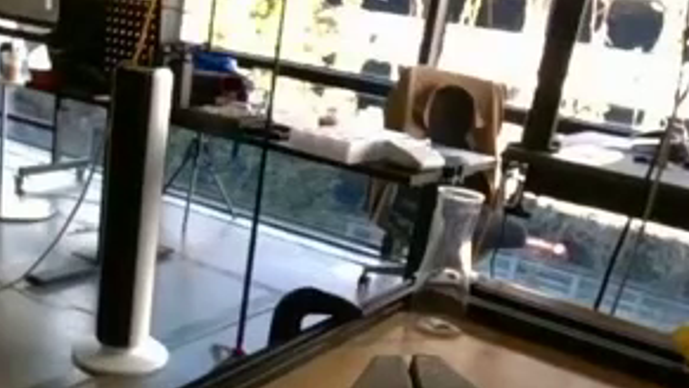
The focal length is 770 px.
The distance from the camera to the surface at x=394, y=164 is 2.2 metres.
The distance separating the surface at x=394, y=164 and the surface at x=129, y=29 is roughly 1.0 metres.
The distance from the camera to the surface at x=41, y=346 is 2.4 metres.
